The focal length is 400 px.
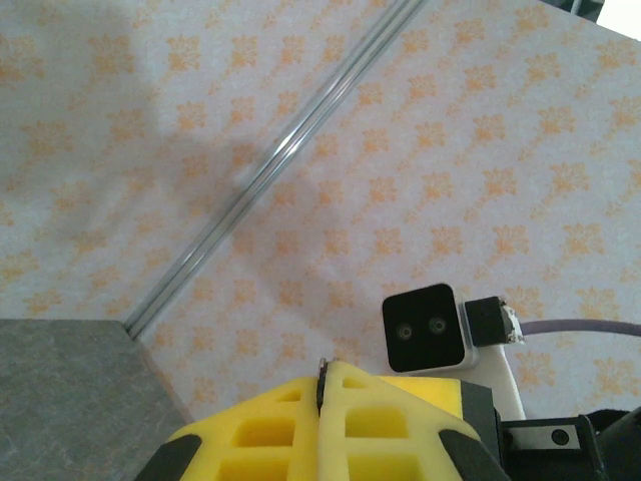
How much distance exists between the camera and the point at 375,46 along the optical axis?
0.715 meters

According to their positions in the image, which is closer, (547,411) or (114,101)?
(114,101)

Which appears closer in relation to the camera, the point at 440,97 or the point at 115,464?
the point at 115,464

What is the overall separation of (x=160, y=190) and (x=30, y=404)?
0.339 meters

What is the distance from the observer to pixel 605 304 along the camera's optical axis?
538 mm

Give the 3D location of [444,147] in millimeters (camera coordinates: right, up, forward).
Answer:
(216, 157, 661)

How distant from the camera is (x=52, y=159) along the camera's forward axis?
0.481m

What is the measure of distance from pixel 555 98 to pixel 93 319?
872 mm

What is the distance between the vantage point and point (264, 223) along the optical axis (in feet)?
2.477

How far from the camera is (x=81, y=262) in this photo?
615 millimetres

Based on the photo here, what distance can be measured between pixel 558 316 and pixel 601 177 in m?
0.210

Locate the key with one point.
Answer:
(323, 365)

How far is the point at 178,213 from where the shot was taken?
2.283ft

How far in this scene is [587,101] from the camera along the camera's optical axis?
59.0 centimetres

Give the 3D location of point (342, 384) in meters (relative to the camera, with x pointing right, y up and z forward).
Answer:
(0.006, -0.030, 0.082)

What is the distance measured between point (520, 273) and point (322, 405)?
1.951 ft

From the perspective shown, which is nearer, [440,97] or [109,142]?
[109,142]

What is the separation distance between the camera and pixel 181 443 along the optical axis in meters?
0.062
